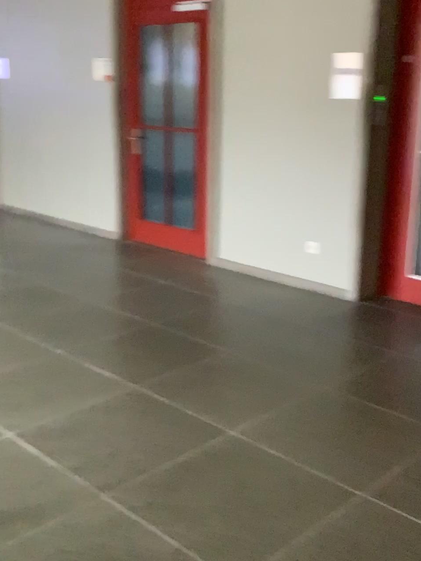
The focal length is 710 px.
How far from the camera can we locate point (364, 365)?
388 cm

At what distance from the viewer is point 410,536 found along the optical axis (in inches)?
95.6

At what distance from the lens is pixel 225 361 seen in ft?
12.9

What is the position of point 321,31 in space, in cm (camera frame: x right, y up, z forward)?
(77, 174, 485)

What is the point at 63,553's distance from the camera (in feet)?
7.68

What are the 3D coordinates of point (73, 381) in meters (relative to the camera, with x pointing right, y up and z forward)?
(-0.70, -0.51, 3.65)

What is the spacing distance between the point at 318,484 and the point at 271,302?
230 cm

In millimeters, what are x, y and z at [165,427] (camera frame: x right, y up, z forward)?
(-197, -655, 3184)

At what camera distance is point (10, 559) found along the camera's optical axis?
2.31 metres

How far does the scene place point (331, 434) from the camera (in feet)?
10.3

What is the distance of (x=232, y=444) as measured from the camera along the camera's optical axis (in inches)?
120

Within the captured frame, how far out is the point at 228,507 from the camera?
2.59 metres

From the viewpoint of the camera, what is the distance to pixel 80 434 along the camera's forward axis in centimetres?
311
